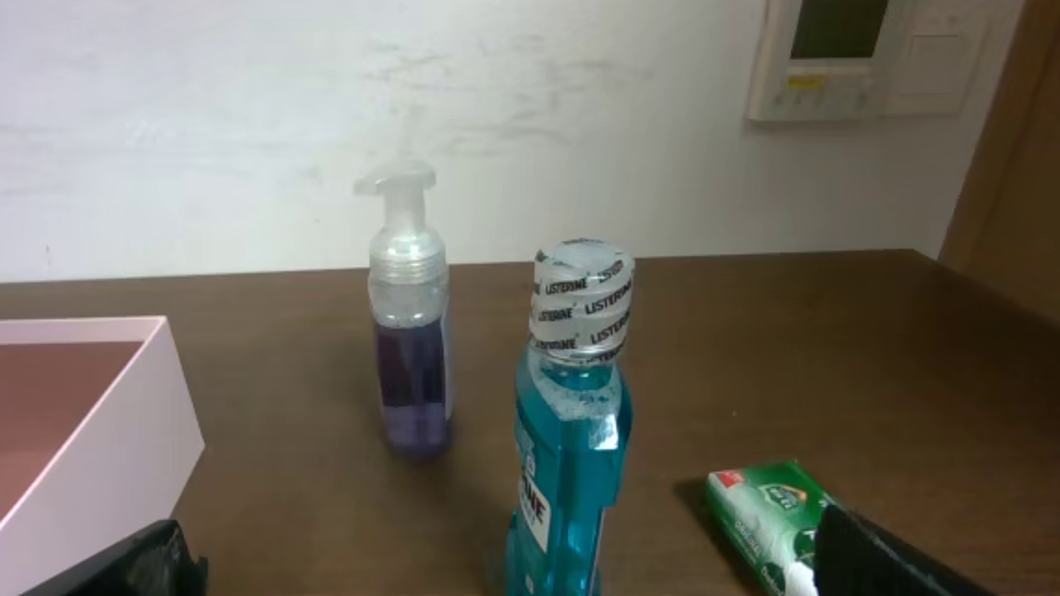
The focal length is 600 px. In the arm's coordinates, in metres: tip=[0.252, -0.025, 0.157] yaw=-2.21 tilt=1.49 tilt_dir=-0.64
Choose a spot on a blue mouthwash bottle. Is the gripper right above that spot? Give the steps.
Blue mouthwash bottle: at (570, 388)
Going straight down, the gripper lands: below the picture
Offset right in the picture ≈ 0.029 m
Offset up in the picture ≈ 0.091 m
Picture right, in the arm's axes = (cos(yaw), sin(yaw)) = (cos(-2.21), sin(-2.21)) = (-0.597, -0.803)
Picture up, in the arm's axes = (-sin(yaw), cos(yaw)) = (0.803, -0.597)
Move = offset right · picture right + offset up · picture up = 0.029 · (-0.597, -0.803) + 0.091 · (0.803, -0.597) = (0.056, -0.078) m
Target = tip + move = (0.252, -0.025) + (0.056, -0.078) = (0.308, -0.103) m
Distance to move = √(0.056² + (-0.078)²) = 0.096 m
Lined up (within 0.02 m)? 0.096 ≥ 0.02, so no
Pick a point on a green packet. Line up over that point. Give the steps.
Green packet: at (769, 500)
Going straight down, the gripper lands: below the picture
Offset right in the picture ≈ 0.142 m
Offset up in the picture ≈ 0.151 m
Picture right, in the arm's axes = (cos(yaw), sin(yaw)) = (cos(-2.21), sin(-2.21)) = (-0.597, -0.803)
Picture up, in the arm's axes = (-sin(yaw), cos(yaw)) = (0.803, -0.597)
Move = offset right · picture right + offset up · picture up = 0.142 · (-0.597, -0.803) + 0.151 · (0.803, -0.597) = (0.036, -0.204) m
Target = tip + move = (0.252, -0.025) + (0.036, -0.204) = (0.288, -0.229) m
Distance to move = √(0.036² + (-0.204)²) = 0.207 m
Lined up to begin with (within 0.02 m)? 0.207 ≥ 0.02, so no
